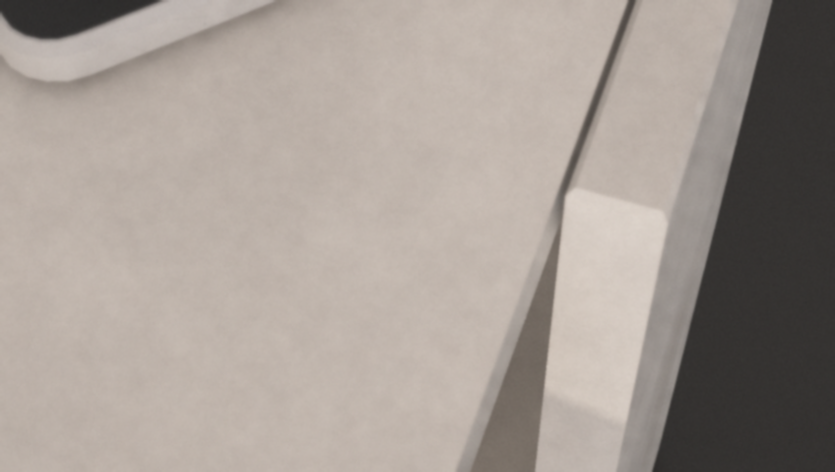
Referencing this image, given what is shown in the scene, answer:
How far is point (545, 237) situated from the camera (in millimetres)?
211

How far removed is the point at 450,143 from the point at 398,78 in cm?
1.3

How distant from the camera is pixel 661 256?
0.216 m

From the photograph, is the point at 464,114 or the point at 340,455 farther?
the point at 464,114

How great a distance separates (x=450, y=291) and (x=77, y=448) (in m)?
0.050

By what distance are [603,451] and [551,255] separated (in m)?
0.191

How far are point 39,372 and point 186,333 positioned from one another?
0.019m

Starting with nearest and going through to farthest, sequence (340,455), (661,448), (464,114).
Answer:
(340,455) → (464,114) → (661,448)

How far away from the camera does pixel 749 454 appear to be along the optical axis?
66.6cm

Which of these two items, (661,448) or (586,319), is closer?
(586,319)

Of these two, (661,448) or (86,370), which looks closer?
(86,370)

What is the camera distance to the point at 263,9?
23.0 centimetres

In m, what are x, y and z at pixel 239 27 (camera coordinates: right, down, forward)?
(-0.025, -0.030, 0.228)

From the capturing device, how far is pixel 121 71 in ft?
0.734

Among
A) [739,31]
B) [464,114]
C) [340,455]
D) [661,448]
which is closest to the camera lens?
[340,455]

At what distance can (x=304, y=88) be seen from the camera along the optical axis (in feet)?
0.727

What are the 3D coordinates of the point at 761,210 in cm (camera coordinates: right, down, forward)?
(15.9, -1.2, 73.4)

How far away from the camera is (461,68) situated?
0.223m

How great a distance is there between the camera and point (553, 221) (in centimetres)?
21.6

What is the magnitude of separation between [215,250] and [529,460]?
228mm

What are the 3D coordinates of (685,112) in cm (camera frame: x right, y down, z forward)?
(3.7, -1.7, 21.8)

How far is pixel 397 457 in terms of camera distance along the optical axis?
190 mm
